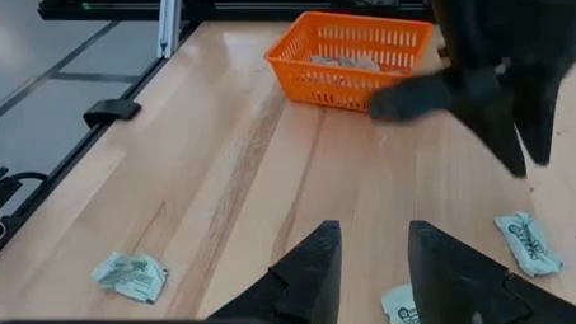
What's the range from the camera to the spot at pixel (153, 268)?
0.310 m

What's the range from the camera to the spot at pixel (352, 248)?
0.302 m

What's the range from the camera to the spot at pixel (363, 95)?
0.402 m

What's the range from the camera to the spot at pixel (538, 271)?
0.260 m

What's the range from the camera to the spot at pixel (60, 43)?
2.702 m

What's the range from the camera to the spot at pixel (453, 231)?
0.298 m

